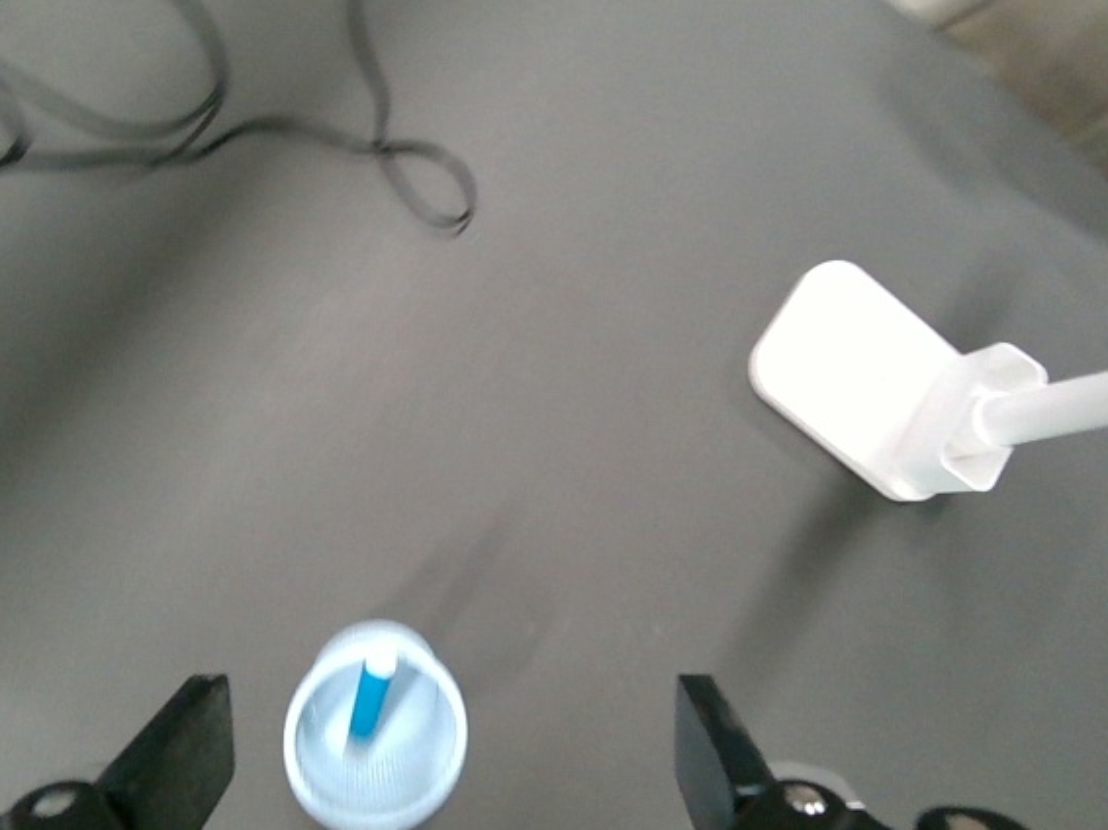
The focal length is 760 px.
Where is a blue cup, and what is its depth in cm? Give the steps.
Pixel: (425, 776)
Edge pixels: (284, 730), (466, 730)
Apparent span = 466 − 284 = 182 px
Real span ≈ 9.1 cm
Depth = focal length × real span / apparent span = 760 × 9.1 / 182 = 38.0 cm
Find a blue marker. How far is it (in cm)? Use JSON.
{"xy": [374, 699], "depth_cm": 39.1}
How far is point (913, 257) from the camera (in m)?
0.573
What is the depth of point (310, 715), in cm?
42.7
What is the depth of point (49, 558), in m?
0.449
